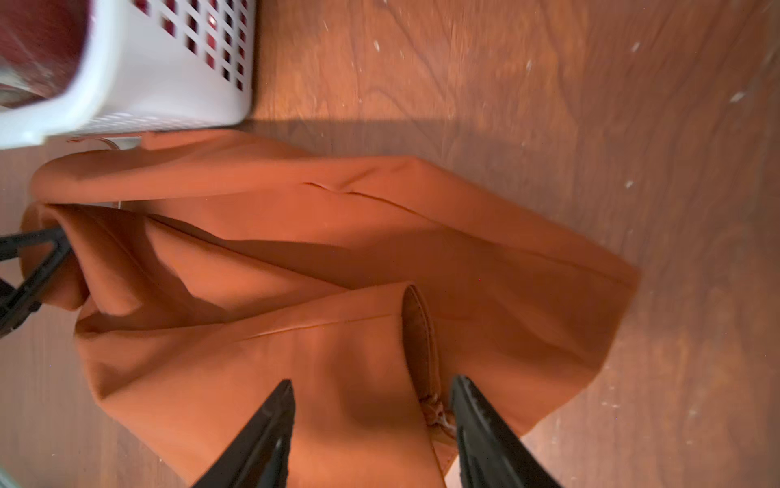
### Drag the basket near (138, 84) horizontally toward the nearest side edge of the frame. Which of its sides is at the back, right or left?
right

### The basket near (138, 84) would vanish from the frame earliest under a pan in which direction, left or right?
right

